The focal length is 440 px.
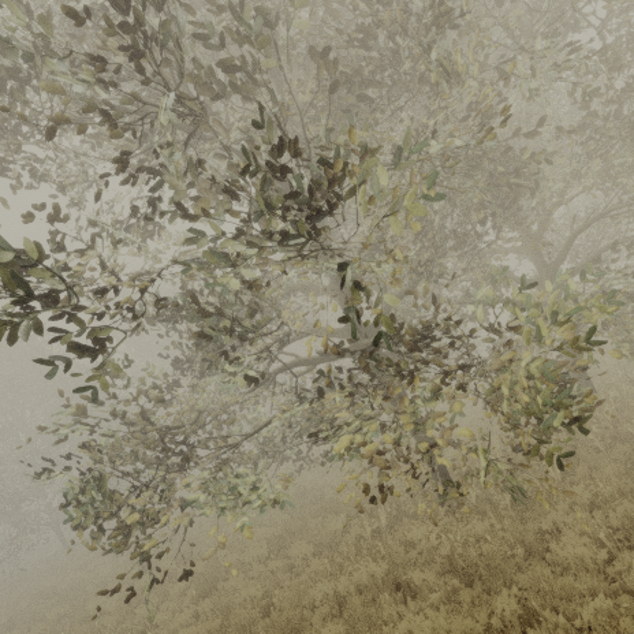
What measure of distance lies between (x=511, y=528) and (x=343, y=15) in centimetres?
1154

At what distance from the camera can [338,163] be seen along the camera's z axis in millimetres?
3642

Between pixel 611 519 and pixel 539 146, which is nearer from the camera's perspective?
pixel 611 519

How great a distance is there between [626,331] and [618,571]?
524 centimetres

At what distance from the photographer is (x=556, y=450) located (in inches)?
183

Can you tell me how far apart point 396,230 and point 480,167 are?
5.67m

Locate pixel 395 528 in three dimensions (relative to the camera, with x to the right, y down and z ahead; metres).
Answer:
(1.71, 4.59, 9.12)

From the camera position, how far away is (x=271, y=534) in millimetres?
11076

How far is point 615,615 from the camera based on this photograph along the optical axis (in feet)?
14.0

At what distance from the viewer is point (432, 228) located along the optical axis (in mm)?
9382

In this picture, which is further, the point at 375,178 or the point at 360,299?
the point at 360,299

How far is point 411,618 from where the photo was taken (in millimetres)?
5411

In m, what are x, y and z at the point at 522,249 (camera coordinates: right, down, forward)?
(5.90, -1.89, 12.61)

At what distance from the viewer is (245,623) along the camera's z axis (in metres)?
7.60

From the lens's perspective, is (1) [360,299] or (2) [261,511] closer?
(1) [360,299]

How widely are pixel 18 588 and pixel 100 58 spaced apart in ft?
89.7

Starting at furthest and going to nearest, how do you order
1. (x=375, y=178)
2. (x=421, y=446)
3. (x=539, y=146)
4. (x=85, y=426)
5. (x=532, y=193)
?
1. (x=539, y=146)
2. (x=532, y=193)
3. (x=85, y=426)
4. (x=421, y=446)
5. (x=375, y=178)

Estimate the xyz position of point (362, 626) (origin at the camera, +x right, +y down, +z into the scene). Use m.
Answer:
(0.67, 4.50, 6.00)

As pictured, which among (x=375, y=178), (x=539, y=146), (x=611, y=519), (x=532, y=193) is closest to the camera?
(x=375, y=178)

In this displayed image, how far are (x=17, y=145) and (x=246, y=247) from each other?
11.0 feet

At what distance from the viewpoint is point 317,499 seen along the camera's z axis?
14.4 metres

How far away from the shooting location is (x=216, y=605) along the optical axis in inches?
356

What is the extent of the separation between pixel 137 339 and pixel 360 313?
3473 cm
